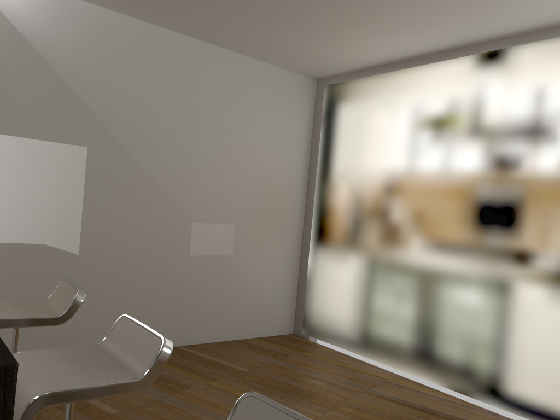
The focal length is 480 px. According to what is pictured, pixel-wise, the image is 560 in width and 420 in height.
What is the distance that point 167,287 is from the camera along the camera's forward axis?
4271mm

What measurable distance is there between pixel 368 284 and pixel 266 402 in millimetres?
3455

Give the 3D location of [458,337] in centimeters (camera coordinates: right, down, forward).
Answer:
(137, 98, 373)

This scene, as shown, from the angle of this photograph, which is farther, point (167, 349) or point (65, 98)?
point (65, 98)

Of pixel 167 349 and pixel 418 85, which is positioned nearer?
pixel 167 349

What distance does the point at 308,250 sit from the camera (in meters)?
5.15

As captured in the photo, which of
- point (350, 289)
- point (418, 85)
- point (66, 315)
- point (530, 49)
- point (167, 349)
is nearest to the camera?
point (167, 349)

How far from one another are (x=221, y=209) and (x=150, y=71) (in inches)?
53.7

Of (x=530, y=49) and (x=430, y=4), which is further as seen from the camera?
(x=530, y=49)

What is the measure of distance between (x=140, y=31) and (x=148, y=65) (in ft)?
0.88

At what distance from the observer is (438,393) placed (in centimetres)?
377

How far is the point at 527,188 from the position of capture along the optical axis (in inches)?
134

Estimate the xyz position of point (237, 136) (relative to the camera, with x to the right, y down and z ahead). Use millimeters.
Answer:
(-406, -699, 4645)

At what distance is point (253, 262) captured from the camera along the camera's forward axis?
15.9 feet

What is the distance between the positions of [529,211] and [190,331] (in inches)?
117

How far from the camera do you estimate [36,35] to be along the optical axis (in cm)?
351

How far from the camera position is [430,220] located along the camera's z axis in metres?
4.00

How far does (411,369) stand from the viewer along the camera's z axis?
158 inches

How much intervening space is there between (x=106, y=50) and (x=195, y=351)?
103 inches

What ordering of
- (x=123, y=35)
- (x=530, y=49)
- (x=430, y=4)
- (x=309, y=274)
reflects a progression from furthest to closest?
(x=309, y=274) > (x=123, y=35) > (x=530, y=49) > (x=430, y=4)

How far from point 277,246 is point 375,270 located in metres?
1.11

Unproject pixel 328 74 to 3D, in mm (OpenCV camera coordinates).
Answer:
(498, -1399, 4991)

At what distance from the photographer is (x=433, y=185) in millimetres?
3999
